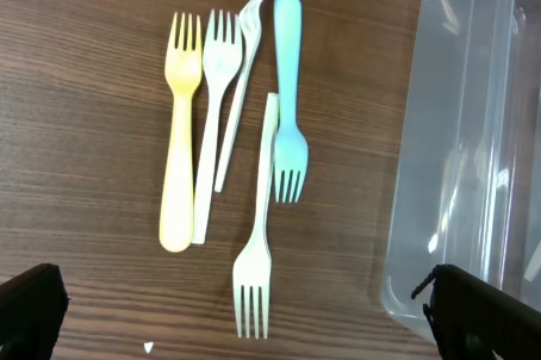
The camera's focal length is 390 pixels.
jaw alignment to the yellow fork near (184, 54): Left by 5 cm, up by 1 cm.
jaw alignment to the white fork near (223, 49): Left by 2 cm, up by 1 cm.
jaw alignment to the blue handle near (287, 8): Right by 3 cm, up by 4 cm.
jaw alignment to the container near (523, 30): Right by 26 cm, up by 1 cm.
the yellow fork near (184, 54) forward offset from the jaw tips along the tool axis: 20 cm.
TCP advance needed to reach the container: 30 cm.
